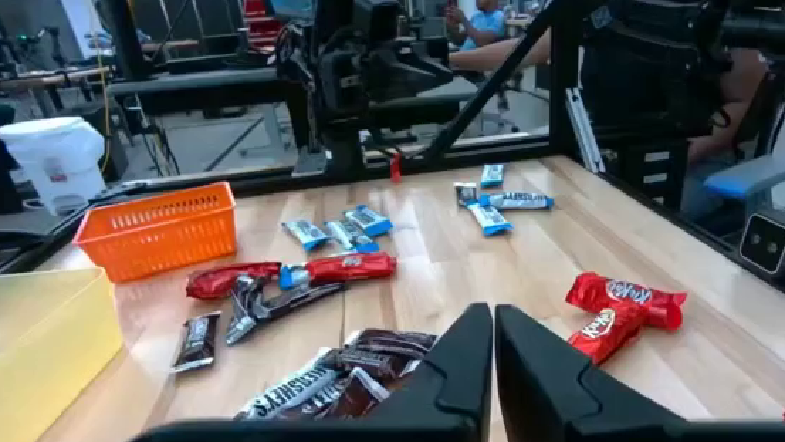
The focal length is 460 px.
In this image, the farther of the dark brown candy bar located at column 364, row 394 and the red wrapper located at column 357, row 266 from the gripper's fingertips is the red wrapper.
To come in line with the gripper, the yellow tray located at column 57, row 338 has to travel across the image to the right.
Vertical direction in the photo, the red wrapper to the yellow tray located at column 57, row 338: down.
